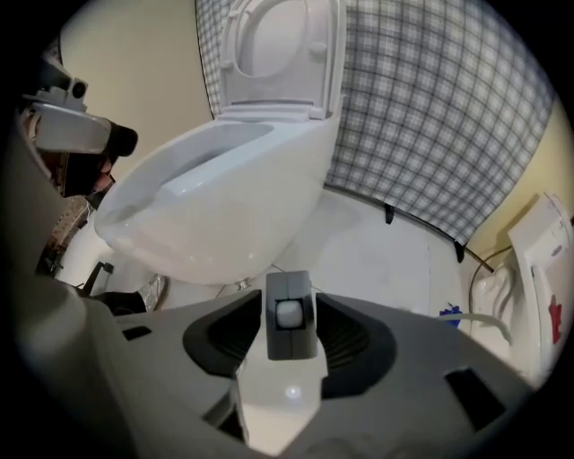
viewer distance to the spot at <403, 199> (mm) ... 545
the spot at <276, 168> vs the spot at <166, 177> closest ... spot at <276, 168>
distant one of the spot at <410, 195>, the spot at <326, 184> ... spot at <326, 184>
the spot at <166, 177> ↔ the spot at <276, 168> distance (mm) ... 305
